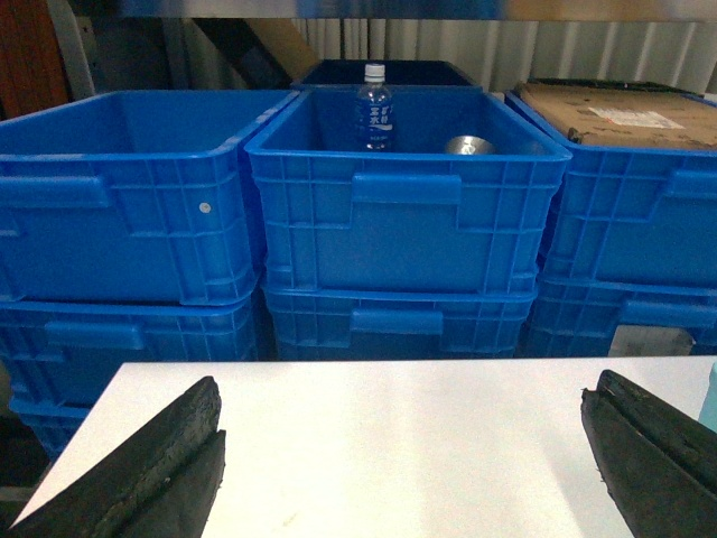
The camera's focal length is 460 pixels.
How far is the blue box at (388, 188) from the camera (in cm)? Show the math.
Real span ≈ 28.8 cm
Opposite edges: (258, 185), (554, 193)
Span in the image = √((554 - 258)² + (193 - 185)²) = 296 px
Distance from the camera = focal length × real span / span in the image = 460 × 28.8 / 296 = 44.8 cm
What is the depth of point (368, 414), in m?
0.422
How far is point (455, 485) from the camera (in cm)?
35.7
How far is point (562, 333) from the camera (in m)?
0.566
